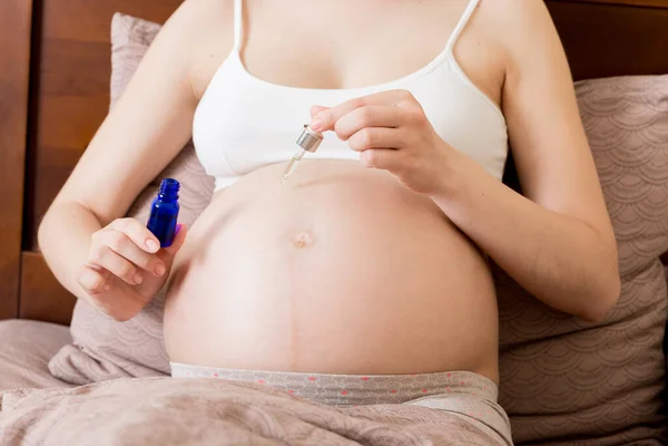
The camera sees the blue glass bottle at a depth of 1.09m.
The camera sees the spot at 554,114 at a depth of 1.26m.
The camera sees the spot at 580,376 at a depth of 1.36m.
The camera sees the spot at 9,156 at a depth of 1.53m.
